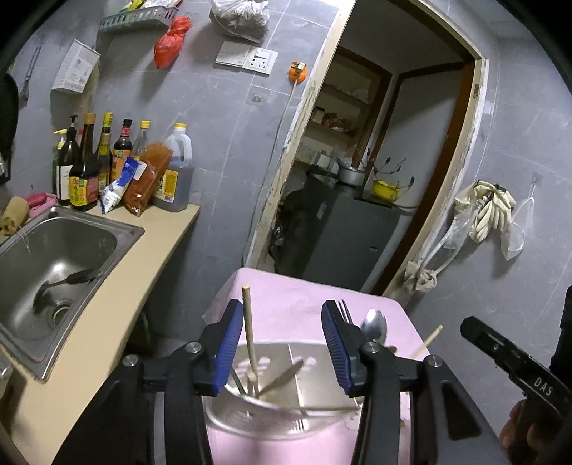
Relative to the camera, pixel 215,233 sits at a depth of 28.9 in.
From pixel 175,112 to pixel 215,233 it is 16.9 in.
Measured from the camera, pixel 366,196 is 48.3 in away.
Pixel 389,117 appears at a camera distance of 58.5 in.
